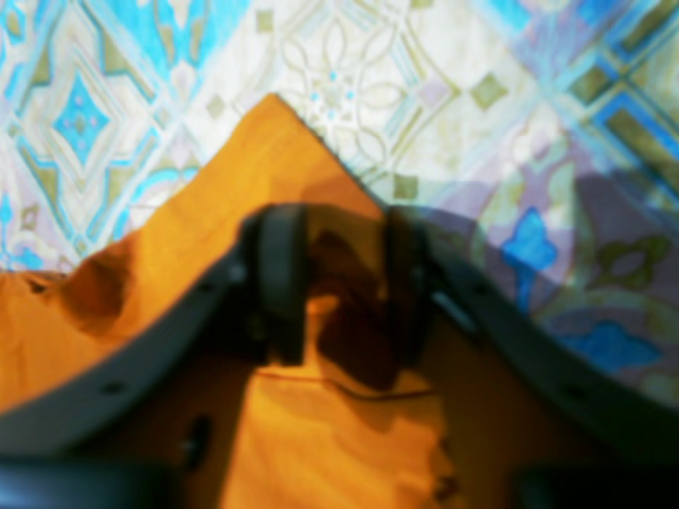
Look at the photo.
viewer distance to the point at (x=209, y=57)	144 millimeters
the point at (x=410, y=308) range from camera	89 millimeters
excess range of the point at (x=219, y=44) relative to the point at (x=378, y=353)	26 millimeters
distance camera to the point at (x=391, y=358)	112 millimeters
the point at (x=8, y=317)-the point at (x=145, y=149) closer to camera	The point at (x=145, y=149)
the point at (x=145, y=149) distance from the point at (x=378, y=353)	126 millimeters
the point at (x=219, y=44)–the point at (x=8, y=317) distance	191 millimeters
